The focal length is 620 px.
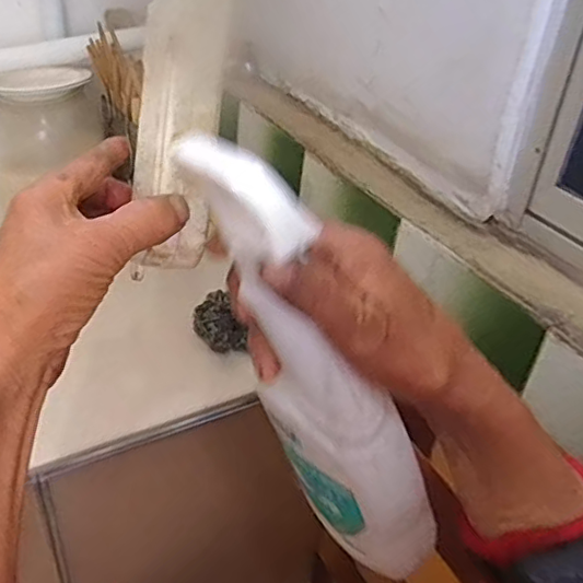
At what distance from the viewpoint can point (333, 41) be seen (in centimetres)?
65.4

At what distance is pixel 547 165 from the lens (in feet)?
1.586

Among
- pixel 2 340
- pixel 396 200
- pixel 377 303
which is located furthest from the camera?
pixel 396 200

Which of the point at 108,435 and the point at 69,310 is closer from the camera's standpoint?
the point at 69,310

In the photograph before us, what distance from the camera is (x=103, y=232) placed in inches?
9.85

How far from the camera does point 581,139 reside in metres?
0.465

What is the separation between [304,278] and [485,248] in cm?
28.9

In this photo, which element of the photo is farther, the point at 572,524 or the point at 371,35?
the point at 371,35

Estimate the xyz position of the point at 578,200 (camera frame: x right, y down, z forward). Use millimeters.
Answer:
(204, -68, 472)

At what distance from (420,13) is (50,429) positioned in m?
0.522

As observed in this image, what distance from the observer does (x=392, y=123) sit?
60.4cm

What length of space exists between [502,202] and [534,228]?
3.2 centimetres

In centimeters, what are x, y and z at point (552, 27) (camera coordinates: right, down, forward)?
(17.5, -18.1, 43.1)

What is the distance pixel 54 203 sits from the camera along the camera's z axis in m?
0.262

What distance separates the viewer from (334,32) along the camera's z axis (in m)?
0.646

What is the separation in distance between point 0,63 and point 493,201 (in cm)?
63.8

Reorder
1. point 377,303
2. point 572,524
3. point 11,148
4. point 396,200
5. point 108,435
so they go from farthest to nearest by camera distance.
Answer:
point 11,148 → point 108,435 → point 396,200 → point 572,524 → point 377,303

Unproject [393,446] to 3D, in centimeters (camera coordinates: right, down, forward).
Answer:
(4.9, 7.7, 33.1)

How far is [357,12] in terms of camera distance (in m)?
0.602

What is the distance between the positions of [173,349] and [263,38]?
41.7cm

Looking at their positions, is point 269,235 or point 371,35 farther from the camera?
point 371,35

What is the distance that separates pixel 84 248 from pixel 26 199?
0.042 metres

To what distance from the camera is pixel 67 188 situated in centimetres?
27.1
